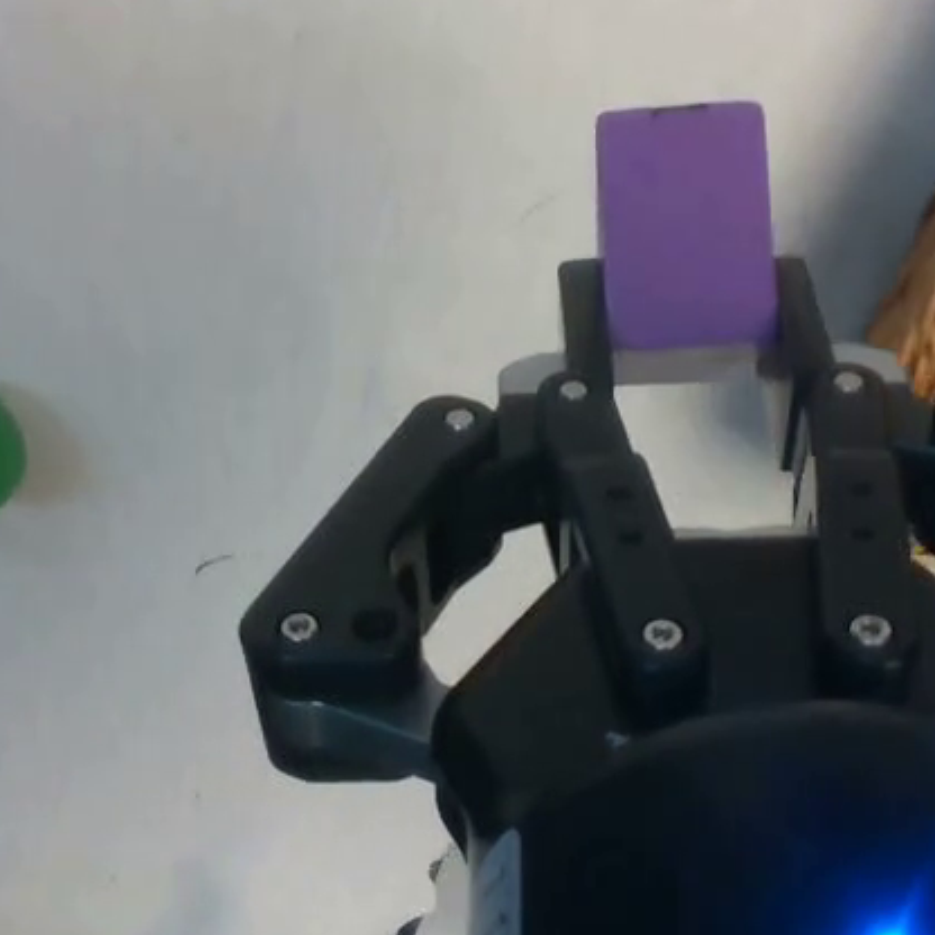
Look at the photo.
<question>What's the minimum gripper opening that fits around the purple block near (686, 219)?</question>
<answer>2.5 centimetres, roughly.</answer>
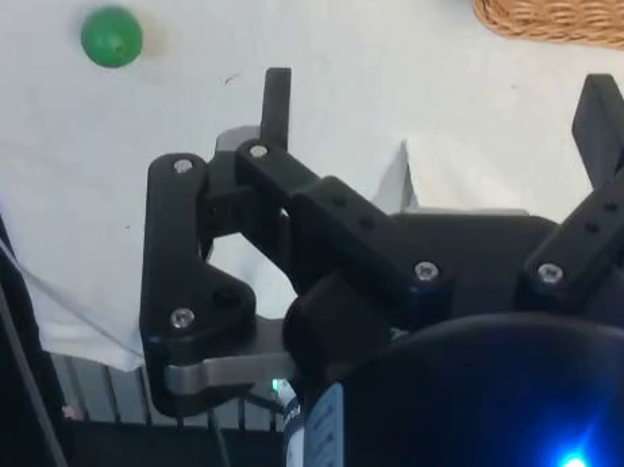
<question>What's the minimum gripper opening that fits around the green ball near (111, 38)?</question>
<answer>4.2 centimetres, roughly.</answer>
